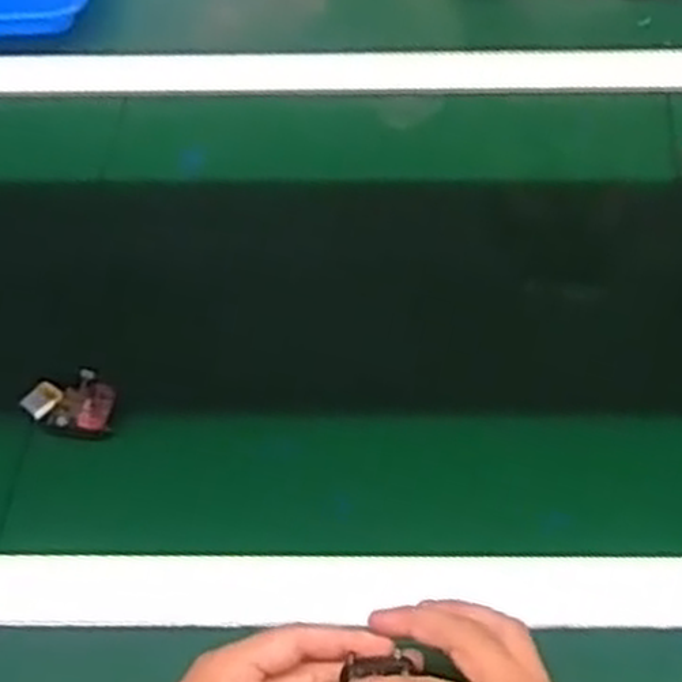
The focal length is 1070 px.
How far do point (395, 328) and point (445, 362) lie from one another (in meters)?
0.076

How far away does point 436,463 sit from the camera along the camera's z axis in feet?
2.044

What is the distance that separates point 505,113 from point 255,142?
0.609 ft

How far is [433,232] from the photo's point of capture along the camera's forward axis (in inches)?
50.60

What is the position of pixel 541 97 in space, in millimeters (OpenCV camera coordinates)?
(149, -179, 808)

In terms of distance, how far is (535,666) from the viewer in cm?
45.4

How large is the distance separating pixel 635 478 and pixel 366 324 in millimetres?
753

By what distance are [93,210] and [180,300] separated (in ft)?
0.469

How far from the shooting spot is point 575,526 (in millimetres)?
599

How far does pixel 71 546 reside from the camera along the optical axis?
614 mm

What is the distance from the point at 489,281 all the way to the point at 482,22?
1.229 ft

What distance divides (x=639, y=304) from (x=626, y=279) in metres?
0.033

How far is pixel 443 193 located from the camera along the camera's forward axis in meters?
1.267

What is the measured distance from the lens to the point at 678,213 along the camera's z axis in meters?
1.217

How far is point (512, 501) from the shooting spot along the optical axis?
0.612m

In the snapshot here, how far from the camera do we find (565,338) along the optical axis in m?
1.306

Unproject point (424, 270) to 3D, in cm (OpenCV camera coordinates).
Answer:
(10.2, -8.4, 130.3)

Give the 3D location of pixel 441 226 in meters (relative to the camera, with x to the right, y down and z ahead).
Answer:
(0.121, -0.133, 1.282)
